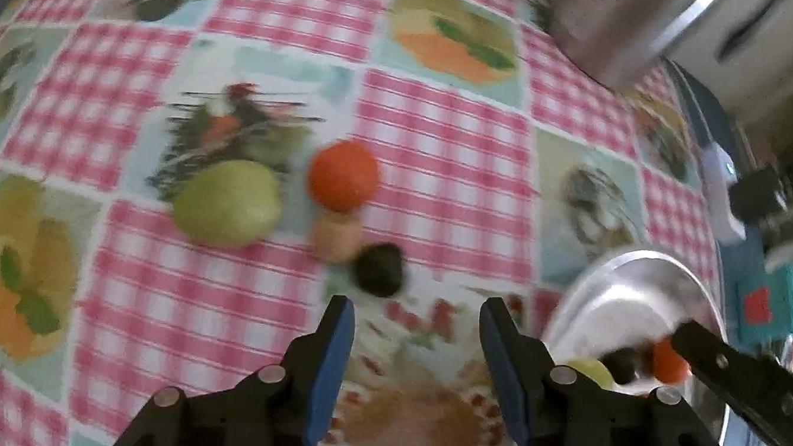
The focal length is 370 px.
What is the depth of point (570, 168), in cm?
25.1
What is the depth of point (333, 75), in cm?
21.6
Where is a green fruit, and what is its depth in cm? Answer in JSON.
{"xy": [228, 203], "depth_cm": 13.8}
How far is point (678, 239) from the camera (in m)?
0.271
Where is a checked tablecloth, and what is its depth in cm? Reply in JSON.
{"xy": [419, 124], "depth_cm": 22.2}
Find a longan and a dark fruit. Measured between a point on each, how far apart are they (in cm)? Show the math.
Longan: pixel (337, 238), depth: about 16.2 cm
Dark fruit: pixel (381, 270), depth: about 16.4 cm
Gap in the image plane: about 2.4 cm
Depth gap = 16.4 - 16.2 = 0.2 cm
Total distance = sqrt(gap in the image plane^2 + depth gap^2) = sqrt(2.4^2 + 0.2^2) = 2.4 cm
